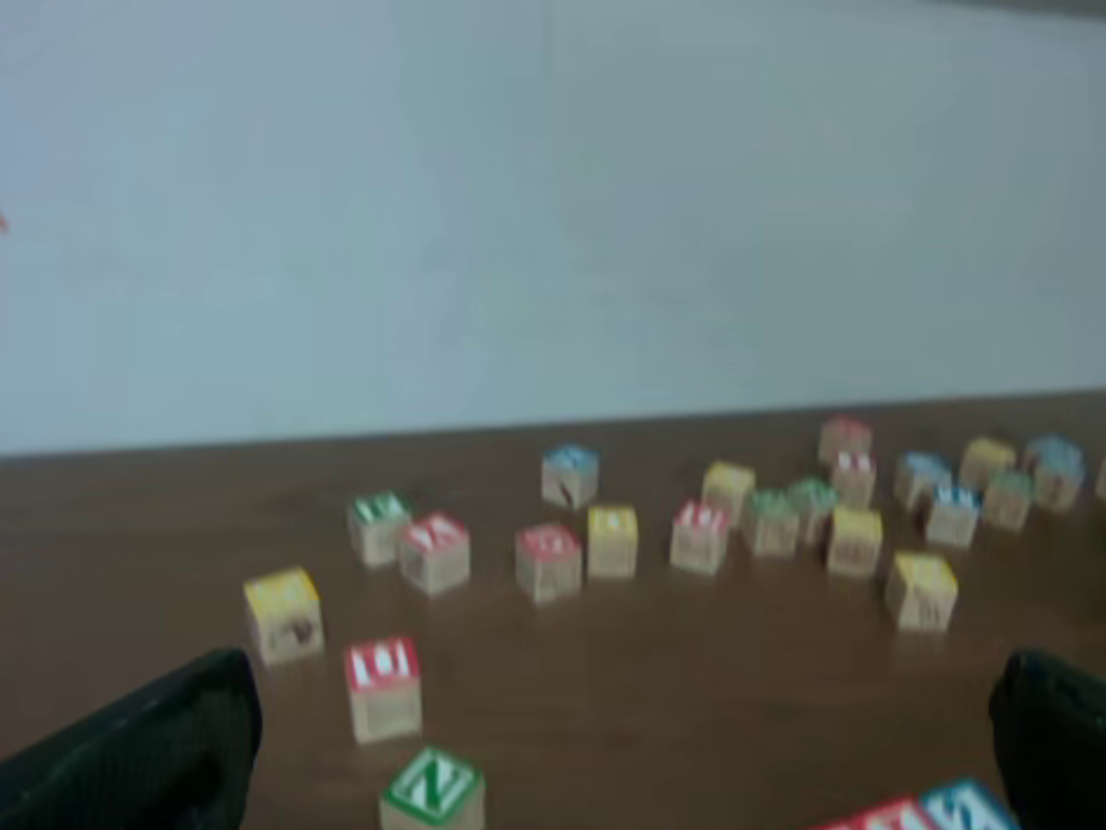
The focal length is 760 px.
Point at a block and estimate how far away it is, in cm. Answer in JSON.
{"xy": [434, 796], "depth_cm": 28.4}
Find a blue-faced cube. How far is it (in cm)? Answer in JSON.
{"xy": [570, 465], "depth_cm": 53.2}
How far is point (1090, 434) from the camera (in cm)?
72.6
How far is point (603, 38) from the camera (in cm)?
55.2
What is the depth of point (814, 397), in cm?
73.7
